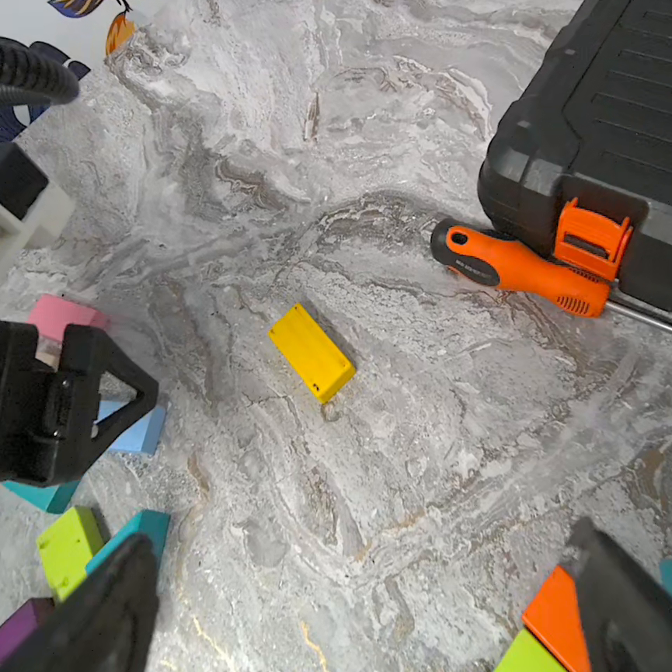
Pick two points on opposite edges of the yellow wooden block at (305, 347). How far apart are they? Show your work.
Real size ≈ 6.0 cm
Edges: (281, 319), (340, 388)
Size in pixels = √((340 − 281)² + (388 − 319)²) = 91 px
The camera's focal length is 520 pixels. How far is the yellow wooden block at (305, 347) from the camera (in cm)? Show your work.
Distance from the camera = focal length × real size ÷ size in pixels = 520 × 6.0 ÷ 91 = 34.3 cm
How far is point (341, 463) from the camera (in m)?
0.309
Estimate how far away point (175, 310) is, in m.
0.390
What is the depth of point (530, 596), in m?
0.256
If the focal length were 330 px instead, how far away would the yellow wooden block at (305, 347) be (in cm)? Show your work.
Distance from the camera = focal length × real size ÷ size in pixels = 330 × 6.0 ÷ 91 = 21.8 cm
